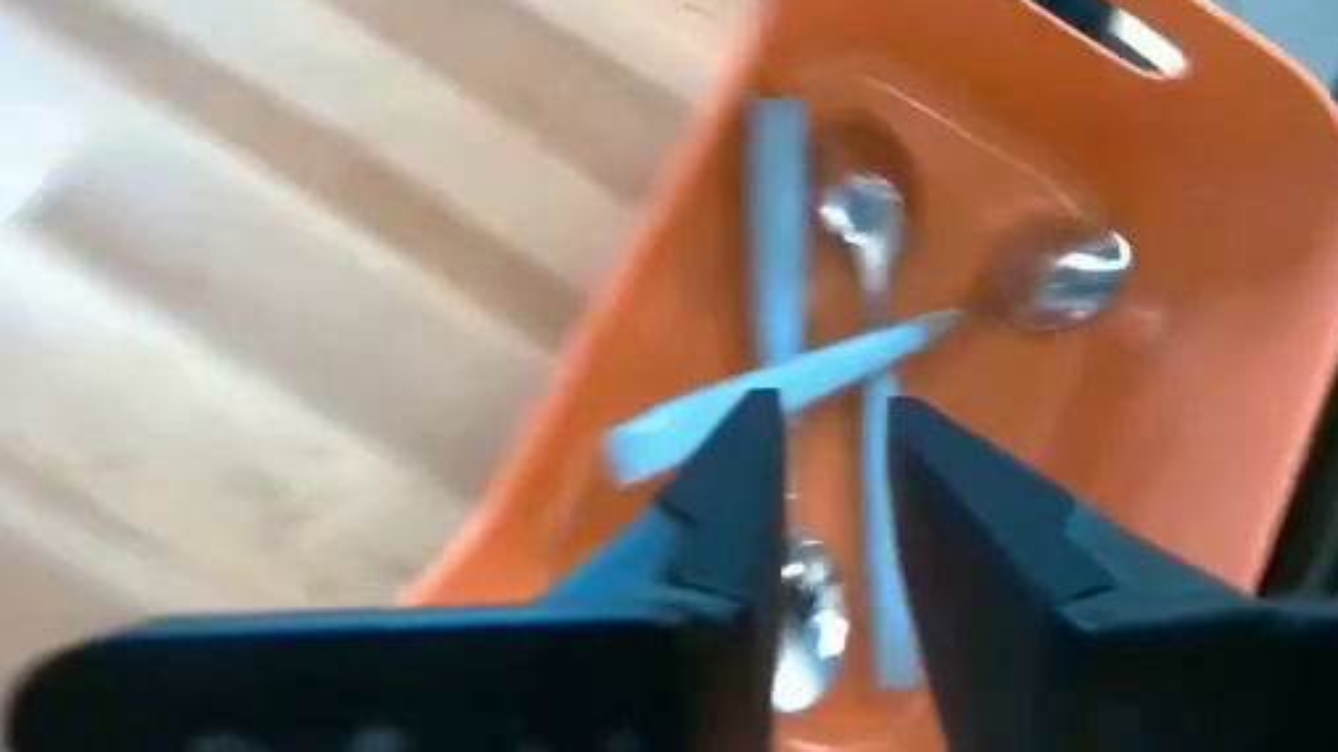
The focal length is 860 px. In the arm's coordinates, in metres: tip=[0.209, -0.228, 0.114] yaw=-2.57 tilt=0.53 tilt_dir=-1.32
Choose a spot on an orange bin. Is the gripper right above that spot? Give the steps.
Orange bin: at (1157, 402)
Going straight down, the gripper lands at: (731, 413)
Error right in the picture ≈ 0.101 m
Error up in the picture ≈ 0.002 m
Picture right, in the arm's axes = (cos(yaw), sin(yaw)) = (cos(-2.57), sin(-2.57)) = (-0.841, -0.541)
Picture up, in the arm's axes = (-sin(yaw), cos(yaw)) = (0.541, -0.841)
Move = error right × picture right + error up × picture up = 0.101 × (-0.841, -0.541) + 0.002 × (0.541, -0.841) = (-0.084, -0.056) m
Target = tip + move = (0.209, -0.228) + (-0.084, -0.056) = (0.125, -0.284) m
Distance to move = √((-0.084)² + (-0.056)²) = 0.101 m
Lined up (within 0.02 m)? 0.101 ≥ 0.02, so no
